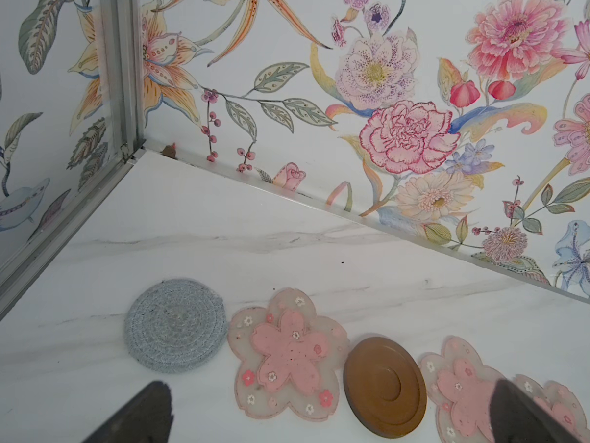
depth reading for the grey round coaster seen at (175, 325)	39.8 cm
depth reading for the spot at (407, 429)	37.5 cm
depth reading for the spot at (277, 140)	57.4 cm
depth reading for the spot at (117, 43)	48.7 cm
